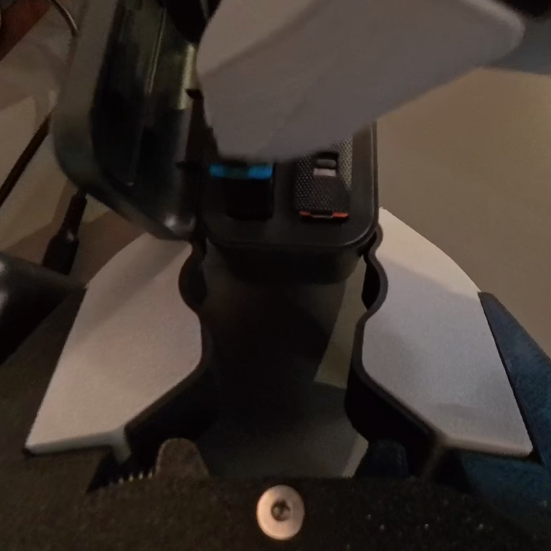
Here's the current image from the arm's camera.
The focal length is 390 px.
Input: Please determine whether the surface at (45,144) is closer to the camera than the surface at (239,515). Answer in JSON.
Output: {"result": false}
Input: the camera and the surface at (351,434) less than 20 cm apart? Answer in JSON.
Output: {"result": true}
Input: I'd like the distance from the camera to the surface at (38,23). Report lengths in centimeters. Roughly is fine. Answer in JSON.
Output: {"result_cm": 18}
